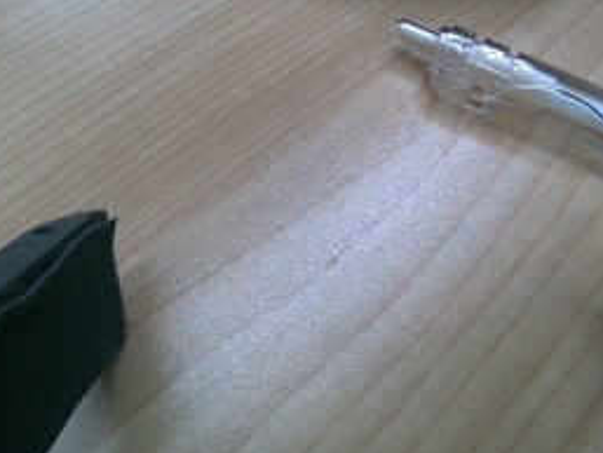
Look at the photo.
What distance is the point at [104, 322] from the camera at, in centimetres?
7.9 cm.
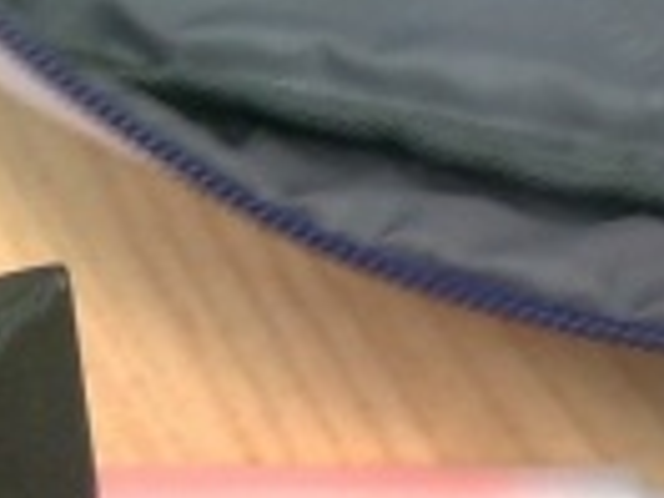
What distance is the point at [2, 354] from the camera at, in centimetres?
7.9 cm.
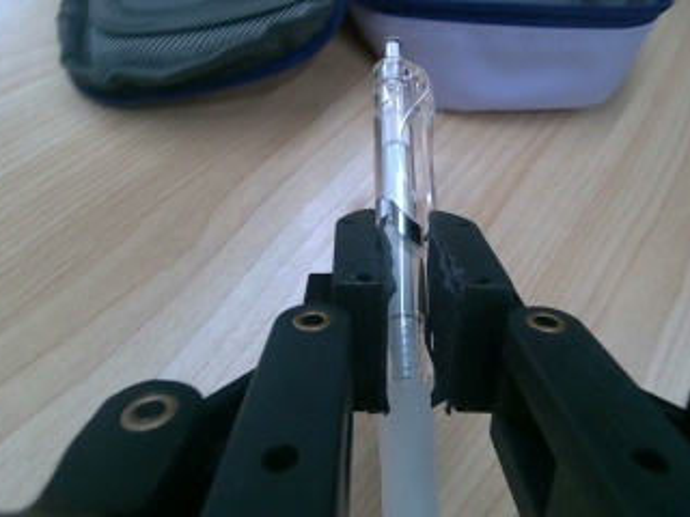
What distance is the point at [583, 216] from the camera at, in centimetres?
16.6 cm.
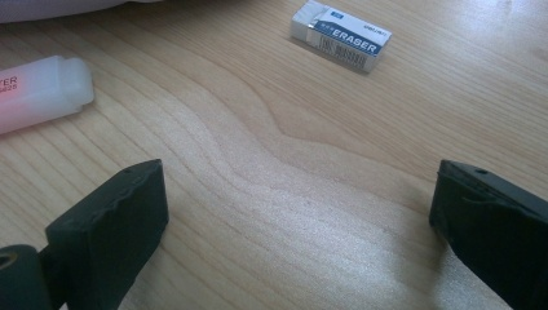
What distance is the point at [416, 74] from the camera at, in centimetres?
12.7 cm.
